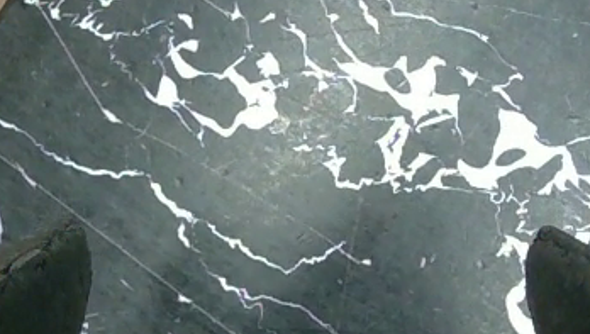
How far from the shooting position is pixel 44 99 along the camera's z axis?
0.240 meters

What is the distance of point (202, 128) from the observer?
237mm

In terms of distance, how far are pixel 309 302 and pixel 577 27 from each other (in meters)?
0.122

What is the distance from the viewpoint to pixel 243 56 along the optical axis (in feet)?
0.776

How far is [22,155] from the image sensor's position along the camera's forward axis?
0.788 ft

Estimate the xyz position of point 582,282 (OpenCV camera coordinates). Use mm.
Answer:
(47, 19, 119)

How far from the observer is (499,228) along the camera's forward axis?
9.03 inches

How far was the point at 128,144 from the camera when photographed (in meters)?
0.238

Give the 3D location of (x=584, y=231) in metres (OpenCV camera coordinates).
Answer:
(0.091, 0.020, 0.228)

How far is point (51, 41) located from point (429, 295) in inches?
5.78

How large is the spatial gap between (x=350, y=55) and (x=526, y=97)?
5.8cm

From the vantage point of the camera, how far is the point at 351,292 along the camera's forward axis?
0.232 metres

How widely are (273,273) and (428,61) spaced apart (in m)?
0.083

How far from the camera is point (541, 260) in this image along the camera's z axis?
0.142m

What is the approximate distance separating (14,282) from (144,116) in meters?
0.128

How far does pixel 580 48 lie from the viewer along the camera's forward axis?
0.230 m

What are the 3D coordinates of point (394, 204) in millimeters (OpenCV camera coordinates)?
(32, 12, 232)

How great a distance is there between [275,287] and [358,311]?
1.07 inches
